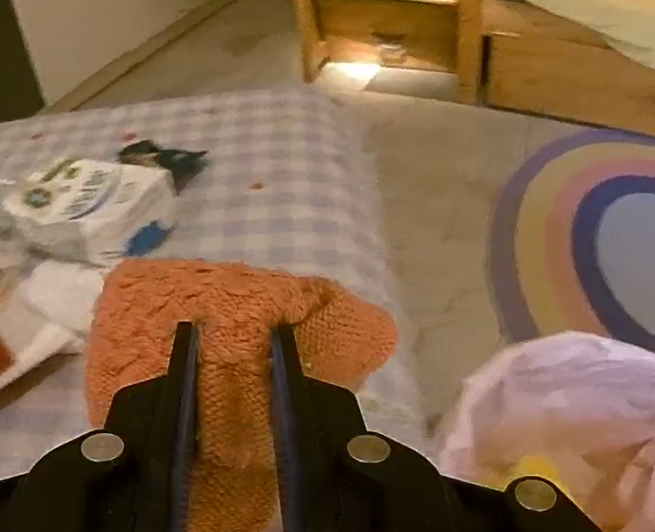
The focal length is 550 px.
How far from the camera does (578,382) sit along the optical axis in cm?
49.4

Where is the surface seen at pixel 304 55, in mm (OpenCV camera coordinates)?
(-53, -578, 1443)

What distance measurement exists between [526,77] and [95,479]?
4.459 ft

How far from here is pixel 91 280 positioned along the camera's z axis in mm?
315

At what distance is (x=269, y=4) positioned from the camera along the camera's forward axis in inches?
79.60

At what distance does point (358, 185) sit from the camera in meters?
0.438

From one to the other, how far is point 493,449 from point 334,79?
119.7cm

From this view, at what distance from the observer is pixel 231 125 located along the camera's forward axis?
1.556 feet

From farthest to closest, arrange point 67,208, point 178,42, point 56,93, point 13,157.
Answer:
point 178,42 > point 56,93 > point 13,157 > point 67,208

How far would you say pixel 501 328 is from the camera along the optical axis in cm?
83.4

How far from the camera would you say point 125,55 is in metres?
1.593

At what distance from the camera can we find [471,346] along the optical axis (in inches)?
31.99

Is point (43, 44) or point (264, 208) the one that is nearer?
point (264, 208)

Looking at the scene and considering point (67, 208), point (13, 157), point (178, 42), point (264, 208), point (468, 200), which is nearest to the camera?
point (67, 208)

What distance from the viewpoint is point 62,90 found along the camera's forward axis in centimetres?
137.8

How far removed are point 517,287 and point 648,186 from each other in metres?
0.473

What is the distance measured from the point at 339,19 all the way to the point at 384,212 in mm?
714

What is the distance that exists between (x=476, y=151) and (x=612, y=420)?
0.800m

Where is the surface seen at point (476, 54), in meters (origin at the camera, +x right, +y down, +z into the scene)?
(0.380, -0.502, 1.247)

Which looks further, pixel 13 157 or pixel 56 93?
pixel 56 93

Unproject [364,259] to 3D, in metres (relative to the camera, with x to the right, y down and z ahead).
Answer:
(0.024, -0.004, 0.366)

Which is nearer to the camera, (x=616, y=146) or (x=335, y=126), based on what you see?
(x=335, y=126)

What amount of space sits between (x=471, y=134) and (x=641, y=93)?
0.452 meters
